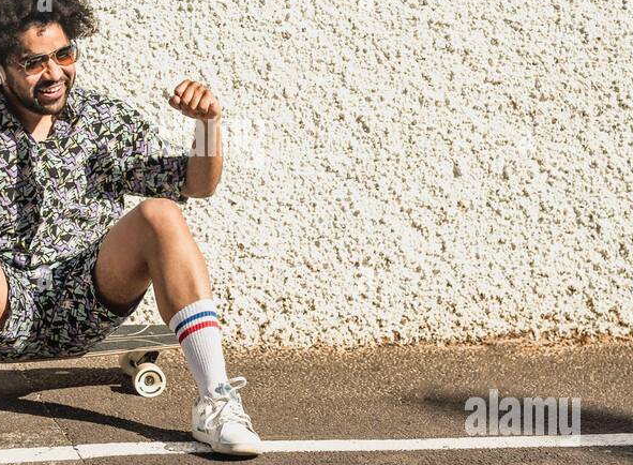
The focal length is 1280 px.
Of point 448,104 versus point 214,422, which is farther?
point 448,104

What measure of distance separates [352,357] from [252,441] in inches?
54.5

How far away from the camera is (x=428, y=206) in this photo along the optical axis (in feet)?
16.8

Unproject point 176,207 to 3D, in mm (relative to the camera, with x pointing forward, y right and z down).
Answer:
(3893, -429, -77)

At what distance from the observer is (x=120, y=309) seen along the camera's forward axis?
412 centimetres

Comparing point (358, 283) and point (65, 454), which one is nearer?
point (65, 454)

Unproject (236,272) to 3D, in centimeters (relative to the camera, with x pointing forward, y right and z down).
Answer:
(499, -31, 16)

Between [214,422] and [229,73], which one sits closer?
[214,422]

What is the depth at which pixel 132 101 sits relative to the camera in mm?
4861

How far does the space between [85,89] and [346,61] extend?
110 centimetres

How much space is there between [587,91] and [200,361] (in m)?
2.23

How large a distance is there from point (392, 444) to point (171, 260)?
0.89 meters

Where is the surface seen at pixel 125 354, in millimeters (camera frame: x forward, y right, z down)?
(4499, -674, 431)

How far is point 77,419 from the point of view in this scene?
13.8 ft

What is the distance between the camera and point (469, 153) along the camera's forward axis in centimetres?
516

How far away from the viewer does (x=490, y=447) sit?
4014mm

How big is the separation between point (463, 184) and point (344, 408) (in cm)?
120

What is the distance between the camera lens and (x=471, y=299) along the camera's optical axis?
17.1ft

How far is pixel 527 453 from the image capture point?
3961 millimetres

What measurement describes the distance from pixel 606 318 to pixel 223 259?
160 cm

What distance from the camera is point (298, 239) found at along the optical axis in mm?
5032
